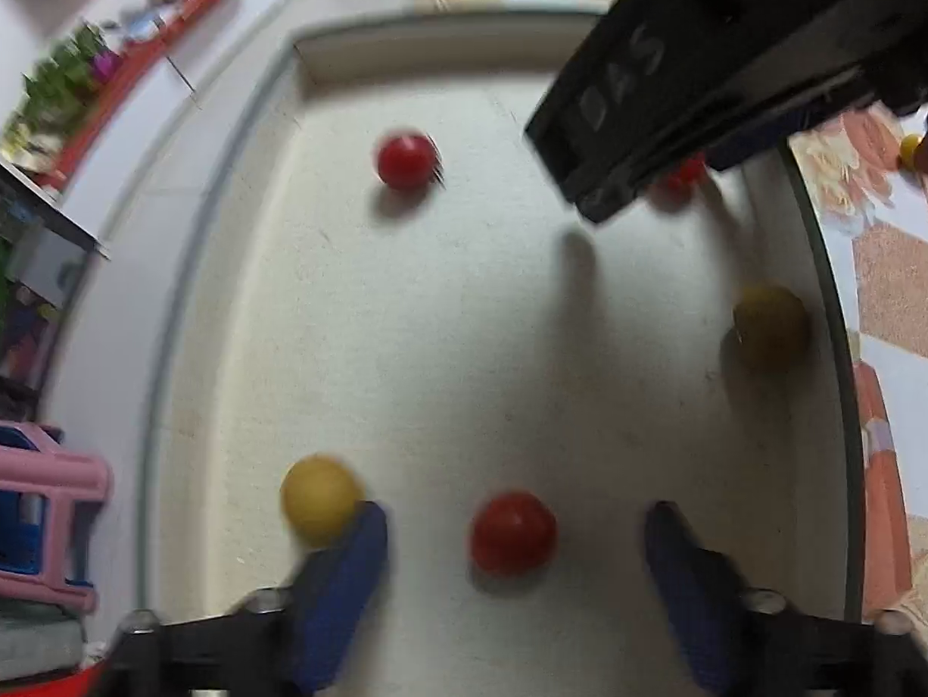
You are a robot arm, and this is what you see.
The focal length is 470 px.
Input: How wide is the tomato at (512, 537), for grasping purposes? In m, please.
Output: 0.022 metres
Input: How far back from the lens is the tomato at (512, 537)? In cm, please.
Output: 11.2 centimetres
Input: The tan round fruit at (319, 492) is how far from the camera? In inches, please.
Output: 4.6 inches
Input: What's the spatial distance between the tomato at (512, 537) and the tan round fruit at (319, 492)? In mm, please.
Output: 54 millimetres
